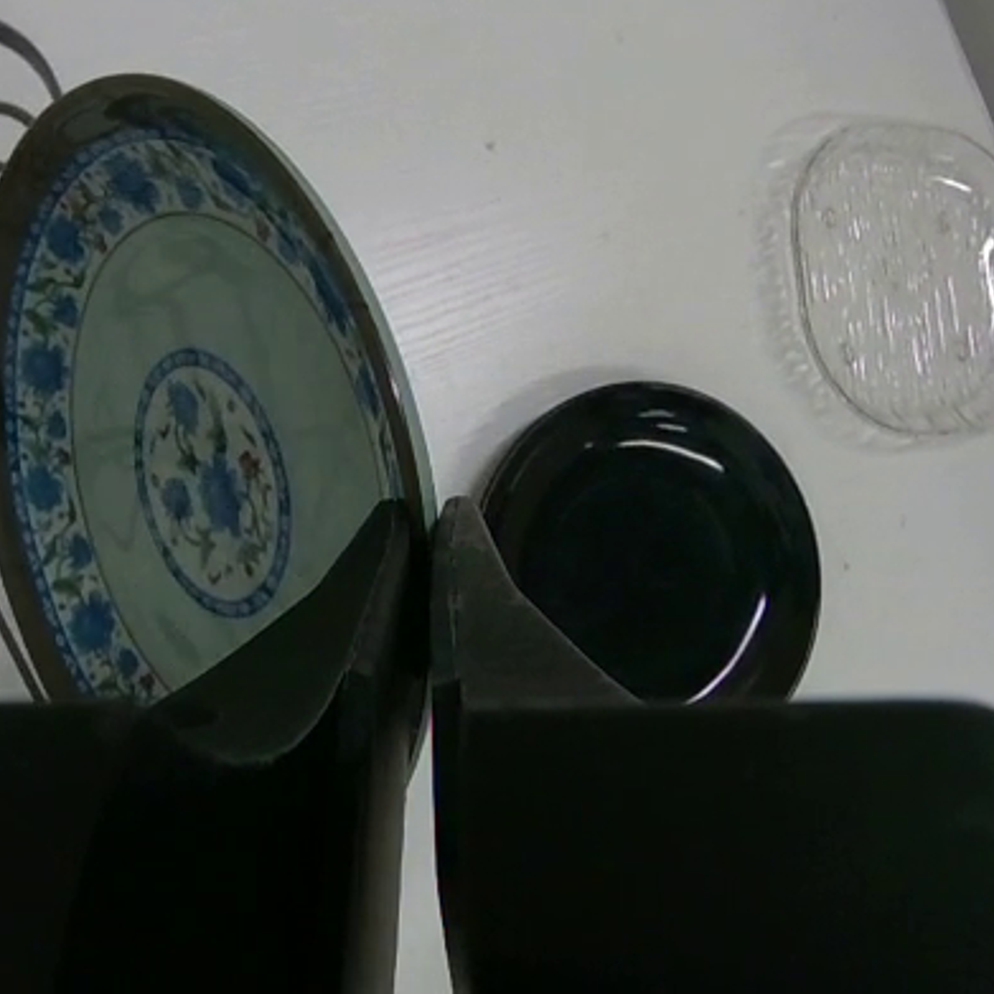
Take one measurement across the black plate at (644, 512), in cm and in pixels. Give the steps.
True size ≈ 14.4 cm
Edges: (545, 416), (800, 672)
Size in the image = √((800 - 545)² + (672 - 416)²) = 361 px
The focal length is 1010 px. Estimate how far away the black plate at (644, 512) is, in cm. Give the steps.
Distance from the camera = focal length × true size / size in the image = 1010 × 14.4 / 361 = 40.3 cm
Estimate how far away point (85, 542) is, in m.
0.217
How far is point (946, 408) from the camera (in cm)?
46.1
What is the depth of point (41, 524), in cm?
22.2
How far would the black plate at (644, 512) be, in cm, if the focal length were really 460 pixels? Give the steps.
Distance from the camera = focal length × true size / size in the image = 460 × 14.4 / 361 = 18.3 cm
